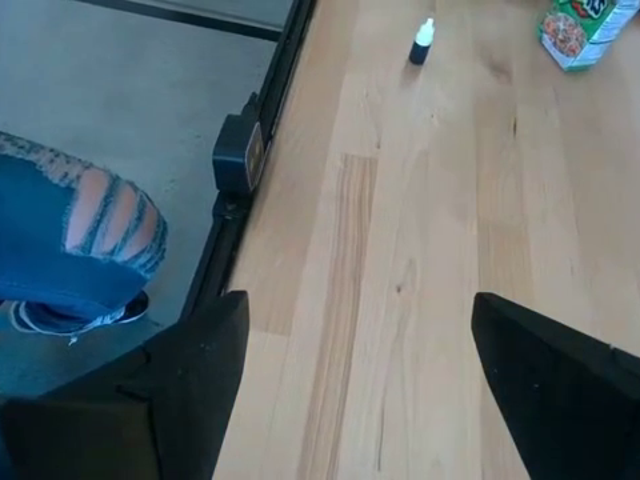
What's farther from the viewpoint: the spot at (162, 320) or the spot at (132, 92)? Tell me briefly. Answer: the spot at (132, 92)
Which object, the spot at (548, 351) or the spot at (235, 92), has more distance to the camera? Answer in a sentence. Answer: I think the spot at (235, 92).
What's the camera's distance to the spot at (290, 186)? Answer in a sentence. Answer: The camera is 14.9 in from the spot at (290, 186).
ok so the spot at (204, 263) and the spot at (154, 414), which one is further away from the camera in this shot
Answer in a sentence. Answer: The spot at (204, 263) is the more distant one.
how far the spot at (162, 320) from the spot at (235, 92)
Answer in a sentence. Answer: I'd say 34.5 in.
